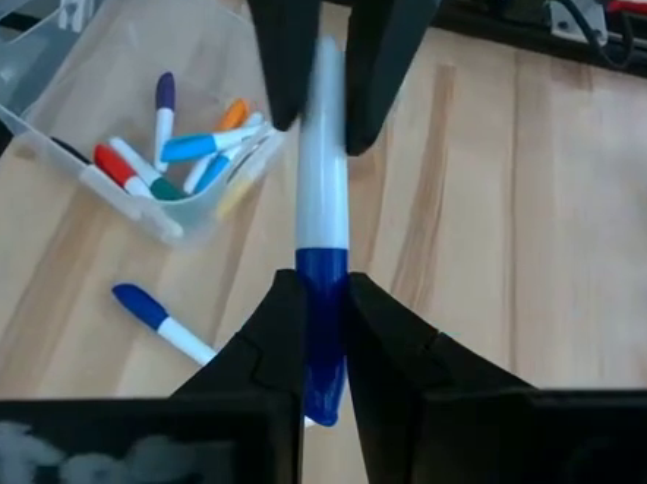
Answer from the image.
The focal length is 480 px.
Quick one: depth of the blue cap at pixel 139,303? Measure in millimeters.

Roughly 289 mm.

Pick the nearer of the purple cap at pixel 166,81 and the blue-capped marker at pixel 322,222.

The blue-capped marker.

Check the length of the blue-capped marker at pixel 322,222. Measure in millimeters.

Roughly 87 mm.

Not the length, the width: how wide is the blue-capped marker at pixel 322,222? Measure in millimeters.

Roughly 11 mm.

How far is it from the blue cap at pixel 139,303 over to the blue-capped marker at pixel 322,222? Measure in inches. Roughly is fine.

Roughly 8 in.

